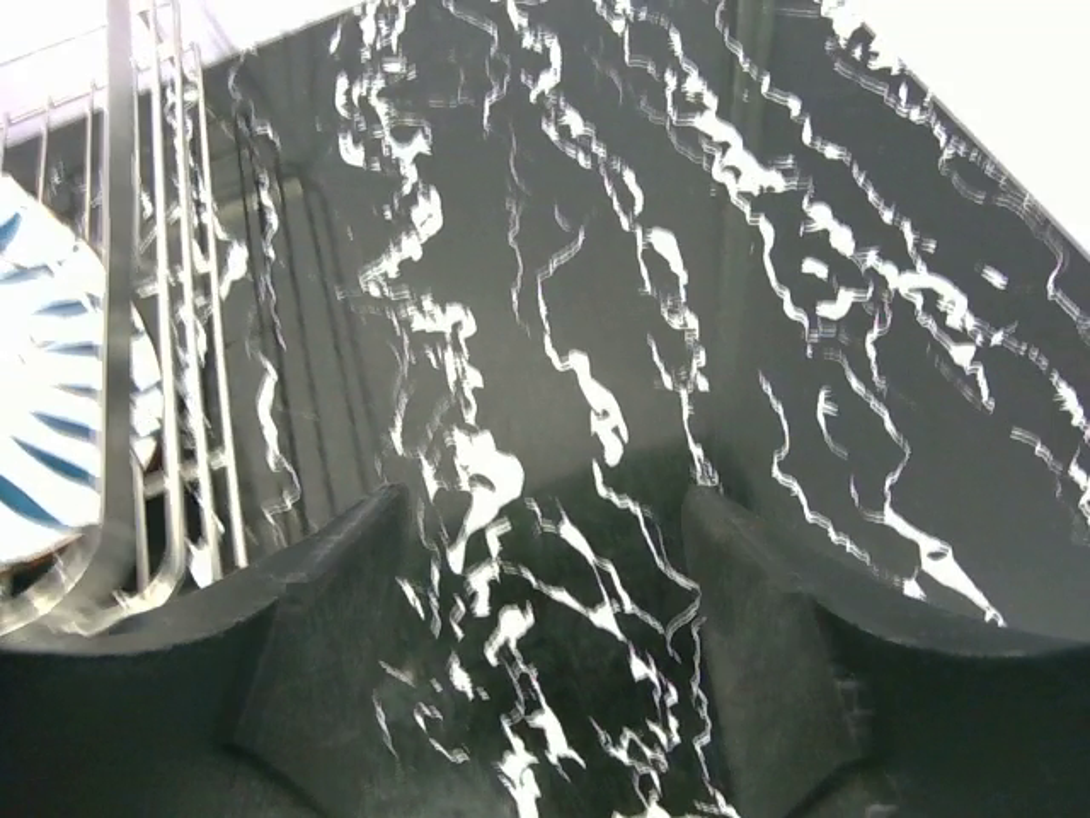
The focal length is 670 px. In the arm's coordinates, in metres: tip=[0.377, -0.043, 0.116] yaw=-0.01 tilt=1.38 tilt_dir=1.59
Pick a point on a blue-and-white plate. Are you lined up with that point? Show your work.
Blue-and-white plate: pixel (51, 392)
Going straight down, the gripper lands at: (603, 609)
Gap right in the picture ≈ -0.216 m
Gap up in the picture ≈ 0.086 m
Picture right, in the arm's axes = (cos(yaw), sin(yaw)) = (cos(-0.01), sin(-0.01)) = (1.000, -0.010)
Picture up, in the arm's axes = (-sin(yaw), cos(yaw)) = (0.010, 1.000)
Move = gap right × picture right + gap up × picture up = -0.216 × (1.000, -0.010) + 0.086 × (0.010, 1.000) = (-0.215, 0.088) m
New position = tip + move = (0.377, -0.043) + (-0.215, 0.088) = (0.162, 0.045) m
Distance to move = √((-0.215)² + 0.088²) = 0.232 m
Lined up (within 0.02 m)? 0.232 ≥ 0.02, so no
